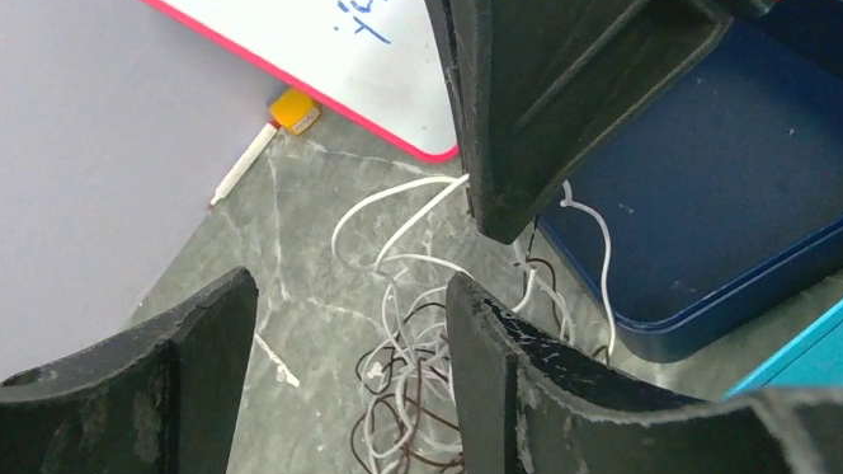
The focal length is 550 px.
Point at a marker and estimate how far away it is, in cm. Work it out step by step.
Pixel: (245, 165)
Edge pixels: (210, 206), (272, 126)
Size in pixels = sqrt((272 - 210)**2 + (206 - 126)**2) = 101 px
True size ~ 10.1 cm
Depth = focal length * true size / size in pixels = 550 * 10.1 / 101 = 55.0 cm
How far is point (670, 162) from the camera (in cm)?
33.6
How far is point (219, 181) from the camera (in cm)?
55.5
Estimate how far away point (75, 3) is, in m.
0.423
